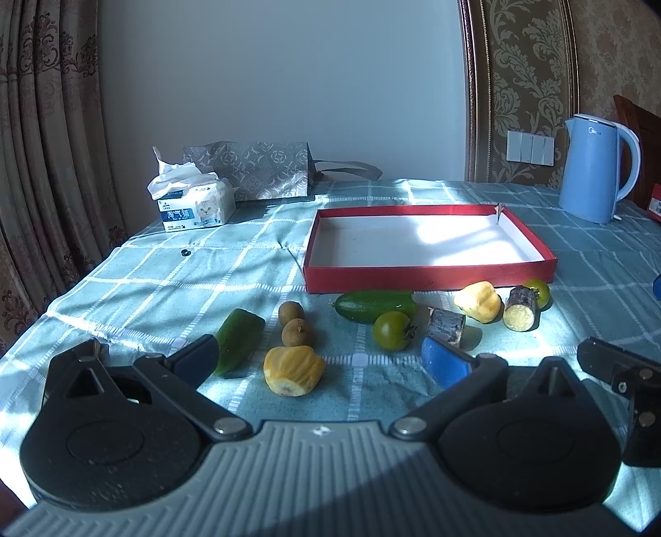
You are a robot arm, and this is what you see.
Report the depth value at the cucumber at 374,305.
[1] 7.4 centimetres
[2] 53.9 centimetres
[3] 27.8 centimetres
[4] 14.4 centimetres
3
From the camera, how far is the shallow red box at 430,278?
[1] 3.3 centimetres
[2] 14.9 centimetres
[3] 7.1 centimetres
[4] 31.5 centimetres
4
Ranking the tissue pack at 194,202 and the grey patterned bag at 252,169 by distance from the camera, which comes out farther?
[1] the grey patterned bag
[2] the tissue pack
1
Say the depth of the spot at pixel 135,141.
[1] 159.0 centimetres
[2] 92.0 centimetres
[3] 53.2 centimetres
2
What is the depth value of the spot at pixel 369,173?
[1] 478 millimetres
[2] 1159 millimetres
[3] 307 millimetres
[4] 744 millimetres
4
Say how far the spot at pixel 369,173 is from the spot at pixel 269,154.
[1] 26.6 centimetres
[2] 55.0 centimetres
1
